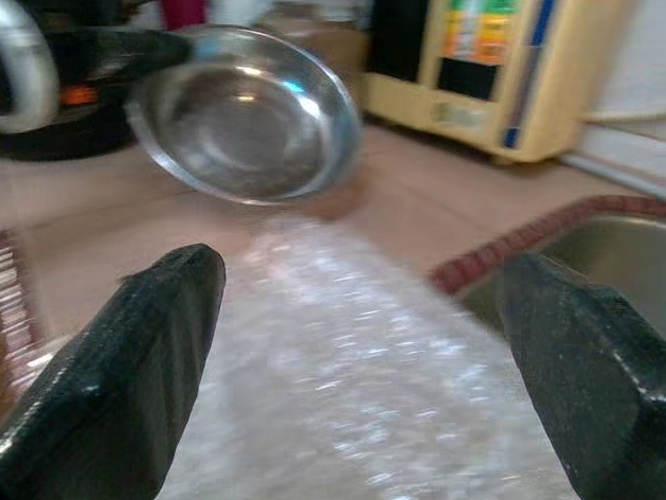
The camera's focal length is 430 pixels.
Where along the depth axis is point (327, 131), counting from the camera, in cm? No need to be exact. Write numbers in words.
Thirty-three centimetres
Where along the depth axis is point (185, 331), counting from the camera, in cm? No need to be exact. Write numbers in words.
Eight centimetres
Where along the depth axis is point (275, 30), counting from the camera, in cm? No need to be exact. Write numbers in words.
Forty-four centimetres
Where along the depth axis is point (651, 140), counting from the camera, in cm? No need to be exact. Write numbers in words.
Forty-three centimetres
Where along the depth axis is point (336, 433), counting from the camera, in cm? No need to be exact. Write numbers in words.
Thirteen centimetres
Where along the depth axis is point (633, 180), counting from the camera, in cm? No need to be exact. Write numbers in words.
Forty centimetres
